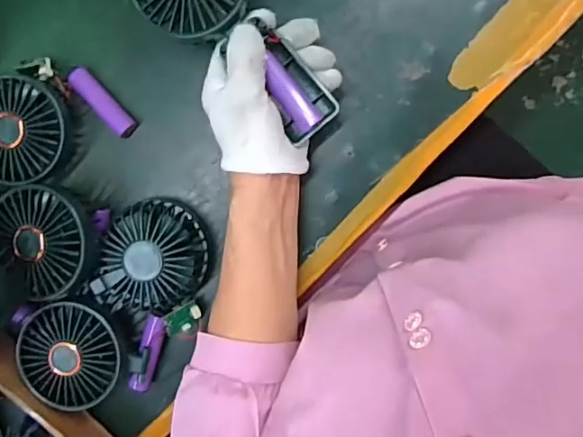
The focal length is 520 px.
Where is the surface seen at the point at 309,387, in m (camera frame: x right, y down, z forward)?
(0.011, 0.105, 0.334)

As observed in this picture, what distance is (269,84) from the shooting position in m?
0.370

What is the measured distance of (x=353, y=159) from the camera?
42.3 centimetres

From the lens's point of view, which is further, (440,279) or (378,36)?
(378,36)

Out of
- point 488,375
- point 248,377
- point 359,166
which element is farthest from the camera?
point 359,166

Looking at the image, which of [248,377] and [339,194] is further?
[339,194]

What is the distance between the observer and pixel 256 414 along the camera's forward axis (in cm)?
36.7

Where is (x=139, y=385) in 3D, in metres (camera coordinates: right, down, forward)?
(-0.127, 0.138, 0.435)

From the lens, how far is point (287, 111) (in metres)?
0.377

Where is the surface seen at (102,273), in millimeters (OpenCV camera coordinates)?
(-151, 44, 409)

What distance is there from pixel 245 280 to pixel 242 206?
0.180 feet

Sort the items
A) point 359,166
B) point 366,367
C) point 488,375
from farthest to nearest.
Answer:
point 359,166 > point 366,367 > point 488,375

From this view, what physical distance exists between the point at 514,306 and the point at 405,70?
0.209 meters

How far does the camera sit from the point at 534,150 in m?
1.085

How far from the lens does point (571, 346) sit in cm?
25.5

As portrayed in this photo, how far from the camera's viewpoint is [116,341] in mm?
414

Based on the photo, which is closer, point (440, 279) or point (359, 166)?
point (440, 279)

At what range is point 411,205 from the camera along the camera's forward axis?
0.507 metres

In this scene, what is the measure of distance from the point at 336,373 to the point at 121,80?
11.37 inches

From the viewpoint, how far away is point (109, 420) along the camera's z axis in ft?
1.492

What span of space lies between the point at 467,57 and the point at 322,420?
28.7 cm

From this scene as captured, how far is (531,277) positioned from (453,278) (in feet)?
0.140

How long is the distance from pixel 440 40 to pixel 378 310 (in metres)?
0.217
